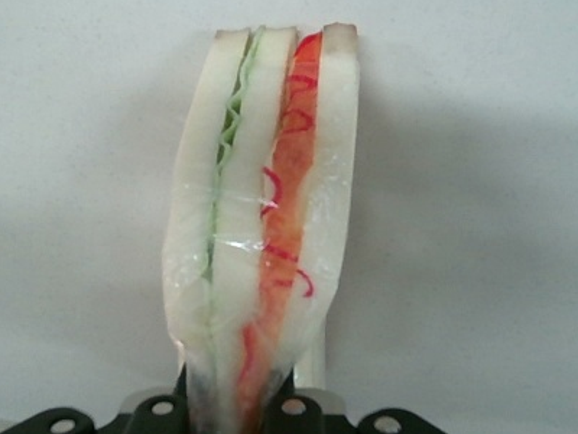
<question>So how far away from us is the surface at (502,54) in this picture?
Options: 279 millimetres | 408 millimetres | 598 millimetres | 190 millimetres</question>
<answer>190 millimetres</answer>
<question>How far is the surface at (307,28) from me, looking through this camera?
Options: 88 millimetres | 190 millimetres</question>
<answer>190 millimetres</answer>
<question>Guess how far the surface at (425,350) is from the lens.
Options: 352 millimetres | 805 millimetres | 233 millimetres | 533 millimetres</question>
<answer>233 millimetres</answer>
<question>Estimate, in the real 3D scene, the distance from the surface at (558,272) to the surface at (502,54).
Options: 88 millimetres | 191 millimetres</question>
<answer>88 millimetres</answer>
<question>distance from camera to the surface at (71,129)?
Options: 95 millimetres | 44 millimetres | 206 millimetres</question>
<answer>206 millimetres</answer>
<question>Find the real distance, not the image one, between the surface at (135,181) and the surface at (71,129). Give it in mm.</question>
<answer>30 millimetres</answer>
